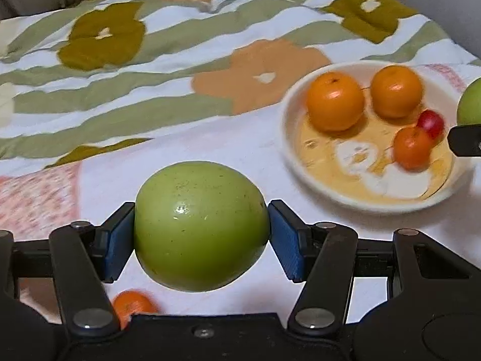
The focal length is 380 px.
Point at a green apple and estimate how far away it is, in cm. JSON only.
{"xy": [200, 216], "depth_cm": 11.9}
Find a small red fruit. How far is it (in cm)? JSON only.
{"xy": [430, 121], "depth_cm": 31.7}
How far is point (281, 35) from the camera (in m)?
0.819
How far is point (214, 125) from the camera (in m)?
0.419
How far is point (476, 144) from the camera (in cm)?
17.2
